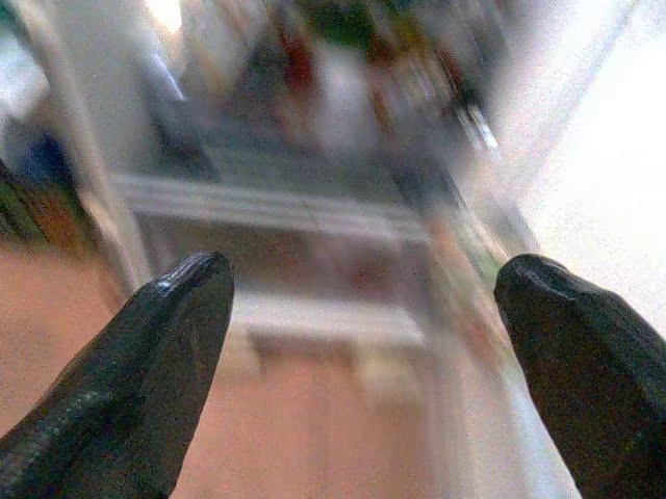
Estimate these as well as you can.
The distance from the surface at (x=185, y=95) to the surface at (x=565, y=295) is 23.1 inches.
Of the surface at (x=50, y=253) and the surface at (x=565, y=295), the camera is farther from the surface at (x=50, y=253).
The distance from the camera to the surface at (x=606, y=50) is 14.7 inches.
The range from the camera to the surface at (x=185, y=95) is 22.4 inches.
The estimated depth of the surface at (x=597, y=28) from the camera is 15.3 inches.
